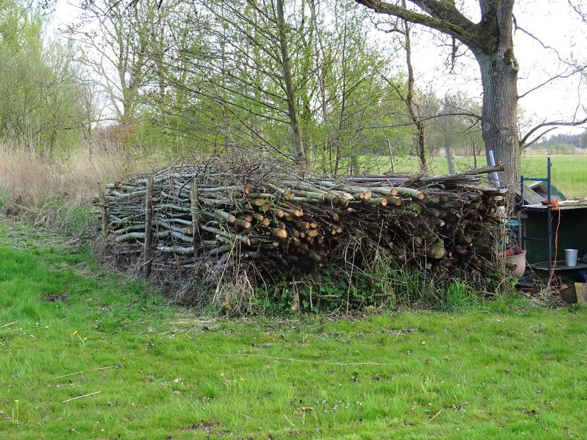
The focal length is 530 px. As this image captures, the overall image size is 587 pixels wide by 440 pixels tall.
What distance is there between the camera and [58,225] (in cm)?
1244

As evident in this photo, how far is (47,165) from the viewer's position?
1543 centimetres

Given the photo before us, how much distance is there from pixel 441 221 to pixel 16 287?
6350mm

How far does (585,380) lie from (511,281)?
3.61 meters

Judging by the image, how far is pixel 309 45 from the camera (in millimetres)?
10891

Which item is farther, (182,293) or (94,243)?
(94,243)

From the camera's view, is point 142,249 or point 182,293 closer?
point 182,293

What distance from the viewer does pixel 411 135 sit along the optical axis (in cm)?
1437

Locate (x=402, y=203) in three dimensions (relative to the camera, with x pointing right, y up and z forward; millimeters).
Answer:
(1474, 225, 7191)

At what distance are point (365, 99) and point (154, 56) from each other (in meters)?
4.72

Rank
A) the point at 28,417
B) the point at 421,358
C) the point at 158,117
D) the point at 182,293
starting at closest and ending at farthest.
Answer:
the point at 28,417, the point at 421,358, the point at 182,293, the point at 158,117

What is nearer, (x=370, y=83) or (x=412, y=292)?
(x=412, y=292)

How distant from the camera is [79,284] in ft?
27.8

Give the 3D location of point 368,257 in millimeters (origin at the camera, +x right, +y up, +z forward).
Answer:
(1061, -537, 7516)

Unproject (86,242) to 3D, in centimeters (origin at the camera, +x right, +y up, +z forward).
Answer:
(-427, -47, 1096)

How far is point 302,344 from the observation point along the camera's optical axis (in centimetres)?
586

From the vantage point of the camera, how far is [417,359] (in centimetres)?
530

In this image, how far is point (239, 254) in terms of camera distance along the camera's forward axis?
6883mm

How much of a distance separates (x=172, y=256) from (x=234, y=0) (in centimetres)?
546

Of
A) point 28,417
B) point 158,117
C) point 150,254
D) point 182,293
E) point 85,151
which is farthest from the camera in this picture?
point 85,151

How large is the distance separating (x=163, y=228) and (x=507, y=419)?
6.27 meters

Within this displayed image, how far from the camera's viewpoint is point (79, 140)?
1872cm

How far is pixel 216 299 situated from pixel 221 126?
5752 millimetres
